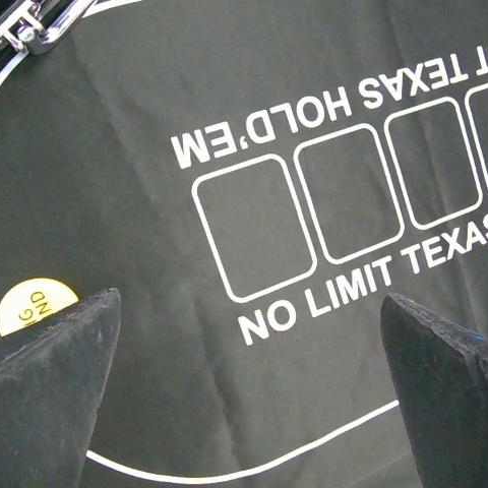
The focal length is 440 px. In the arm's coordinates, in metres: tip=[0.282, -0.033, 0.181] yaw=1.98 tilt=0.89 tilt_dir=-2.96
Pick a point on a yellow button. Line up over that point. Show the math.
Yellow button: at (36, 303)
Spot straight below the gripper: (188, 268)
Gap right in the image ≈ -0.097 m
Gap up in the image ≈ -0.021 m
Image right, in the arm's axes = (cos(yaw), sin(yaw)) = (cos(1.98), sin(1.98)) = (-0.398, 0.917)
Image up, in the arm's axes = (-sin(yaw), cos(yaw)) = (-0.917, -0.398)
Move = gap right * image right + gap up * image up = -0.097 * (-0.398, 0.917) + (-0.021) * (-0.917, -0.398) = (0.058, -0.081) m
Target = tip + move = (0.282, -0.033) + (0.058, -0.081) = (0.340, -0.114) m
Length of the move = sqrt(0.058^2 + (-0.081)^2) = 0.100 m
Lined up before moving (within 0.02 m)? 0.100 >= 0.02, so no
